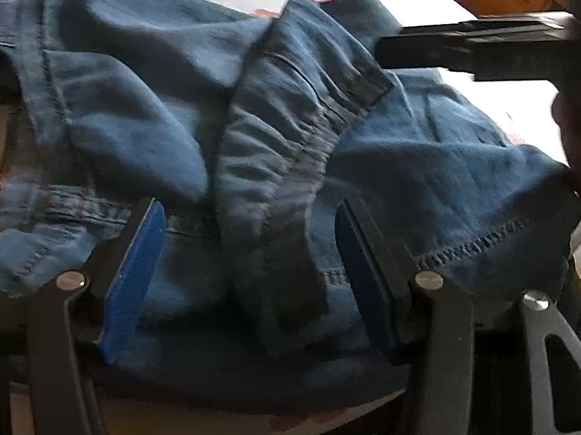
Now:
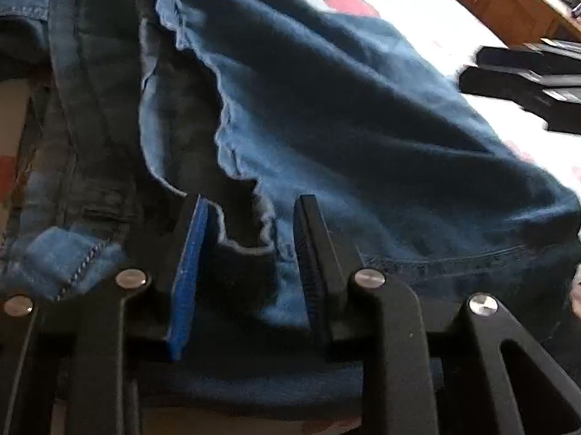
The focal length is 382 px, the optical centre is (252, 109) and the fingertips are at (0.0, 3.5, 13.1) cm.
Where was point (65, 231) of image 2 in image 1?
[22, 232]
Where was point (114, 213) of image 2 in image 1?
[71, 215]
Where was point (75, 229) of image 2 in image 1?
[35, 230]
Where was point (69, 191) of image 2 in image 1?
[34, 197]
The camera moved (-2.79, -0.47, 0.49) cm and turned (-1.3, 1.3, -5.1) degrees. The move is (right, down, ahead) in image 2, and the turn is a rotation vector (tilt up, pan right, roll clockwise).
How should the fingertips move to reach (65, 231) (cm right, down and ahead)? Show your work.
Match in image 1: (22, 232)
Lens distortion: too large to triangulate
Depth ≈ 11.8 cm
Right of the camera ≈ -6.6 cm
Down from the camera ≈ 4.3 cm
Offset = (right, down, depth) - fingertips = (-6.6, 4.3, 11.8) - (0.0, 3.5, 13.1) = (-6.6, 0.8, -1.3) cm
Between the fingers? no
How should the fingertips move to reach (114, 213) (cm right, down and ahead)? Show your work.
Match in image 1: (71, 215)
Lens distortion: too large to triangulate
Depth ≈ 12.8 cm
Right of the camera ≈ -5.0 cm
Down from the camera ≈ 3.8 cm
Offset = (right, down, depth) - fingertips = (-5.0, 3.8, 12.8) - (0.0, 3.5, 13.1) = (-5.0, 0.3, -0.3) cm
Between the fingers? maybe
